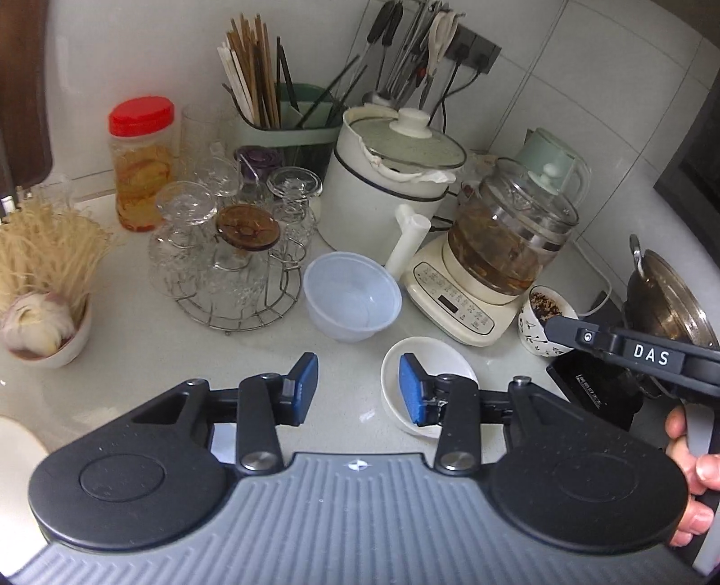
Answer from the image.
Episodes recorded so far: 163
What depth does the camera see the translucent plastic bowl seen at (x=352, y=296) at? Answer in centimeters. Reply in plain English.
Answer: The translucent plastic bowl seen at (x=352, y=296) sits 44.0 cm from the camera.
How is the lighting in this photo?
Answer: Fairly even, slightly dim indoor light
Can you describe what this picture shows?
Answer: A black and grey two-jawed gripper is held over a cluttered kitchen counter with bowls, glassware, a glass kettle, a lidded pot and utensils.
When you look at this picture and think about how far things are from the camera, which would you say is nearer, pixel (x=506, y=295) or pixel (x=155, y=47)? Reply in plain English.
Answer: Of pixel (x=506, y=295) and pixel (x=155, y=47), the lower depth value goes to pixel (x=155, y=47).
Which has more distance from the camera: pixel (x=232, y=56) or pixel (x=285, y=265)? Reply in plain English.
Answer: From the camera's viewpoint, the farther of pixel (x=285, y=265) and pixel (x=232, y=56) is pixel (x=285, y=265).
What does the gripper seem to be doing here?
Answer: It seems to be reaching toward the bowls on the counter, perhaps to pick one up or move it.
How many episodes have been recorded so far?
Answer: 163 episodes
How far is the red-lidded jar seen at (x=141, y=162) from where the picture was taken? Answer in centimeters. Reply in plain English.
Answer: From the viewpoint of this photo, the red-lidded jar seen at (x=141, y=162) is 34.8 cm away.
